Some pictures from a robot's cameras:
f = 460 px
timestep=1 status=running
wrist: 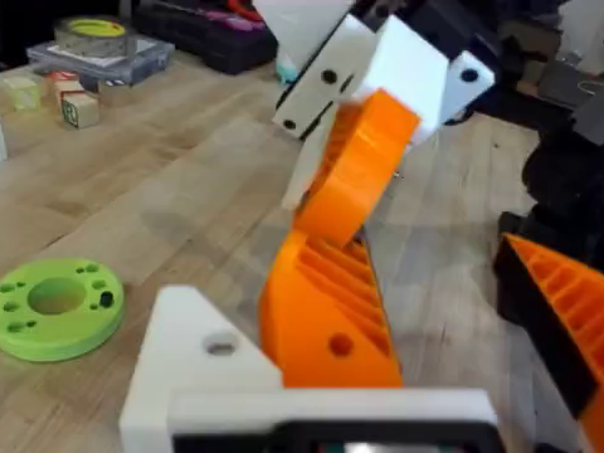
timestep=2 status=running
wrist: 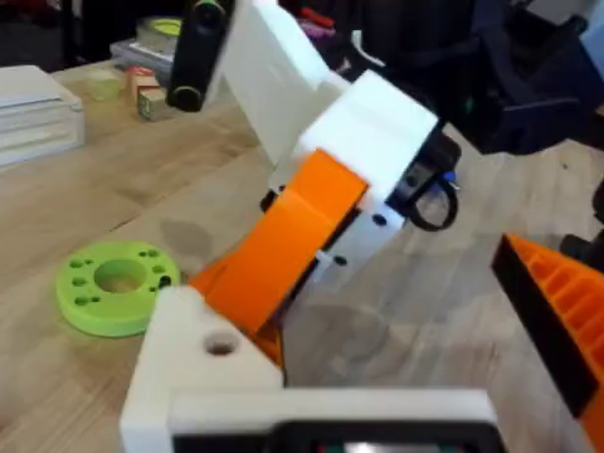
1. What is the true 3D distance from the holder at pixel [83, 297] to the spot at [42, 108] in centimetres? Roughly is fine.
From the holder at pixel [83, 297] to the spot at [42, 108] it is 26 centimetres.
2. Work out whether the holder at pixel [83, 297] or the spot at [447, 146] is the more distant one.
From the camera's viewpoint, the farther of the holder at pixel [83, 297] and the spot at [447, 146] is the holder at pixel [83, 297].
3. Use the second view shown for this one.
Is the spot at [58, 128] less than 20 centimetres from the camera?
nope
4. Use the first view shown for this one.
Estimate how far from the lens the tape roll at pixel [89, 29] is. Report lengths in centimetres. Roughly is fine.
From the lens, the tape roll at pixel [89, 29] is about 66 centimetres away.
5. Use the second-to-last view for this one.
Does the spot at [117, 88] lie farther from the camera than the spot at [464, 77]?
yep
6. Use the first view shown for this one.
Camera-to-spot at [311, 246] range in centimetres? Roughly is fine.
The camera sees the spot at [311, 246] at a depth of 16 centimetres.
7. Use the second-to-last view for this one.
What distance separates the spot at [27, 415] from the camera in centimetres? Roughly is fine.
The distance from the camera to the spot at [27, 415] is 27 centimetres.
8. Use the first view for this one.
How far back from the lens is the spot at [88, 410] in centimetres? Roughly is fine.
The depth of the spot at [88, 410] is 28 centimetres.
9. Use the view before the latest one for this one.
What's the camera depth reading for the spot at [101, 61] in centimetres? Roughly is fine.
In camera coordinates, the spot at [101, 61] has a depth of 64 centimetres.
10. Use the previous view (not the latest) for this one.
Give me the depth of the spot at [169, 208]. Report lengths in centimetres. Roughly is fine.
The distance from the camera to the spot at [169, 208] comes out to 46 centimetres.
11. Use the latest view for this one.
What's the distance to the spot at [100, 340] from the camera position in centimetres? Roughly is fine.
The range from the camera to the spot at [100, 340] is 31 centimetres.
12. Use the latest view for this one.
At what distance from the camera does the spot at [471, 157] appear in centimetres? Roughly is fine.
The spot at [471, 157] has a depth from the camera of 71 centimetres.
